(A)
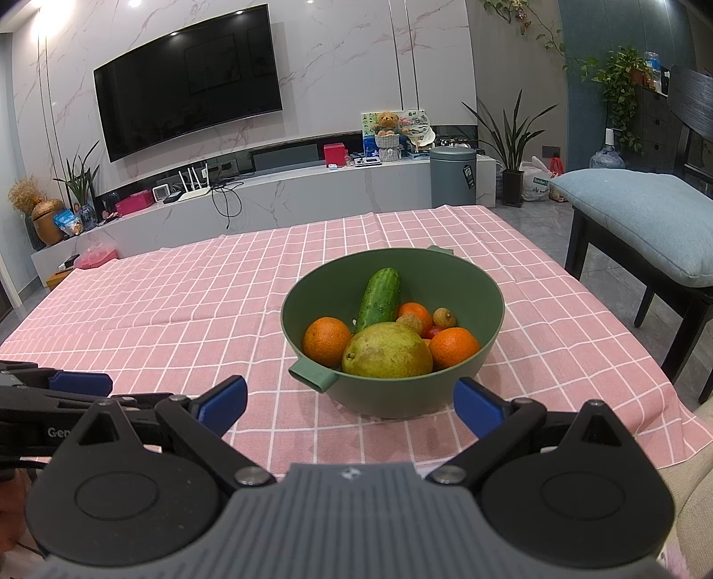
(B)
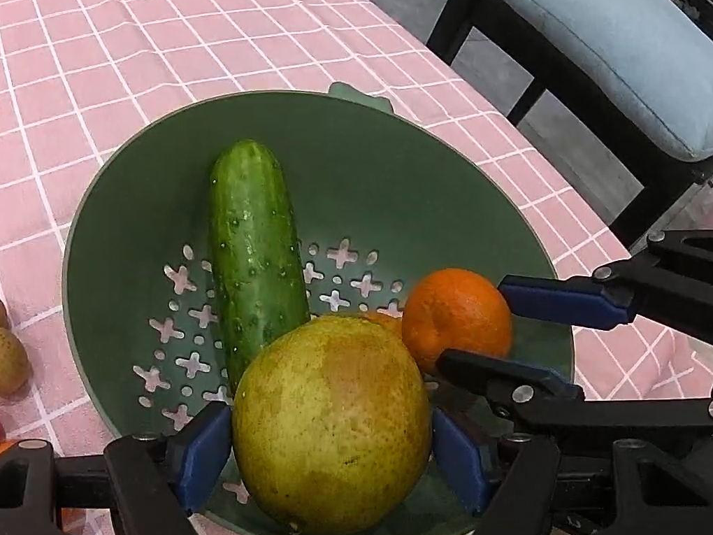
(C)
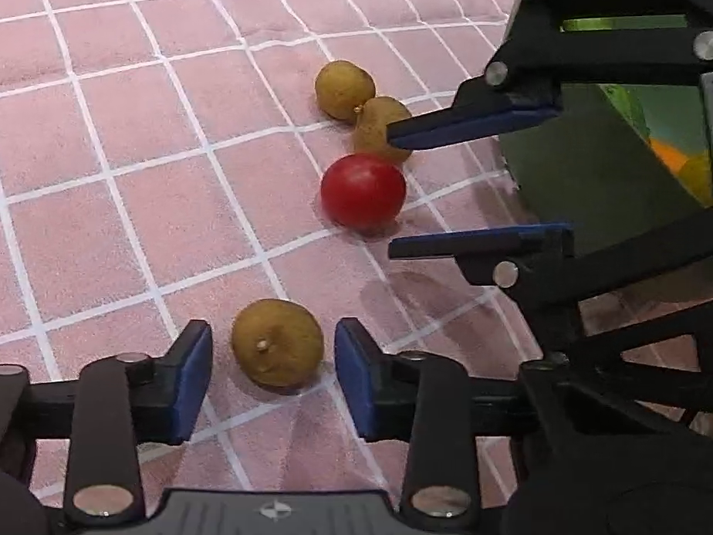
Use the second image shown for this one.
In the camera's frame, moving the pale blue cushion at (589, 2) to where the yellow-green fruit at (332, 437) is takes 260 mm left, 335 mm down and 304 mm back.
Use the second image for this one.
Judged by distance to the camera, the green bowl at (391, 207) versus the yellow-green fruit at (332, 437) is farther.
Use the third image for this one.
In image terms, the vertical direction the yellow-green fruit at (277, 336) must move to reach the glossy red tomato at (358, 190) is up.
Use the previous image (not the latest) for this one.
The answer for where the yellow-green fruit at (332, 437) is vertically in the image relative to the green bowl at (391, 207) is down.
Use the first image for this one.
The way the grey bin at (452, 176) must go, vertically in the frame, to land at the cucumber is down.
